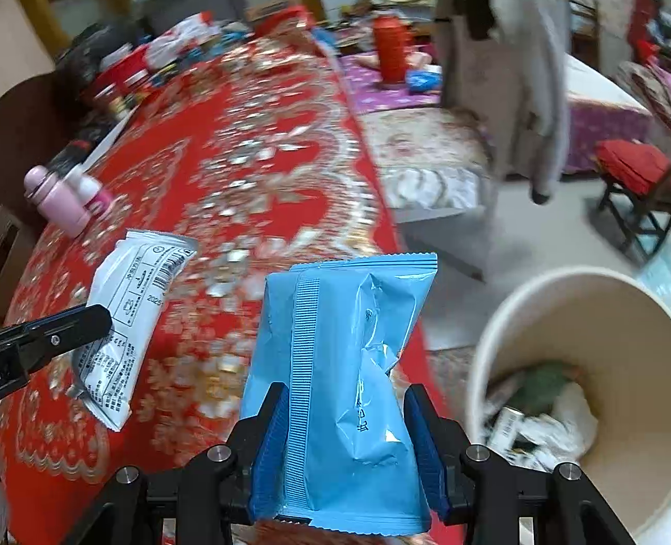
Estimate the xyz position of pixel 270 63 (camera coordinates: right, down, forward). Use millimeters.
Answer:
(-153, -498, 625)

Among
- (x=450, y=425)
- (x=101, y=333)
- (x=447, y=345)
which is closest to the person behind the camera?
(x=450, y=425)

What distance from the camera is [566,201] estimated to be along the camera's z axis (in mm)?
1140

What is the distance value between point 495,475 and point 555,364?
391mm

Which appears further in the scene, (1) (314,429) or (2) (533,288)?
(2) (533,288)

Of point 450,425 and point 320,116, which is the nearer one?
point 450,425

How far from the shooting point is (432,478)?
0.07 m

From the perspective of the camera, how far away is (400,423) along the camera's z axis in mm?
95

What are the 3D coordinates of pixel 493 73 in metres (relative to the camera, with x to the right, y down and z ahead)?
(0.350, -0.466, 0.560)

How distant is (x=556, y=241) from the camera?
104.3 centimetres

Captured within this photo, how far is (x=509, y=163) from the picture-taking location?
67.3 cm

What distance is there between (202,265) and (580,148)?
1594 mm

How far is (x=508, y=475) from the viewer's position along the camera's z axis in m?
0.06

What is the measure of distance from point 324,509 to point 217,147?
18.88 inches

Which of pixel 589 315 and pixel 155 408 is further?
pixel 589 315

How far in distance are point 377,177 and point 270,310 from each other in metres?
0.23

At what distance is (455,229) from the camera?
118.4 cm

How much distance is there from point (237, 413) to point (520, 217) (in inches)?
51.21

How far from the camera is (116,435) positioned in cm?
20.4

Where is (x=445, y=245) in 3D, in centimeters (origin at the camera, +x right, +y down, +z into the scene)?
(41.2, -11.0, 115.5)

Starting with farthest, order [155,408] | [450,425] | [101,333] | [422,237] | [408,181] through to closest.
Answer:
[422,237]
[408,181]
[155,408]
[101,333]
[450,425]

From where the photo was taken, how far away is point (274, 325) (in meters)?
0.14

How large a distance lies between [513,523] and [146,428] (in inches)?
10.19
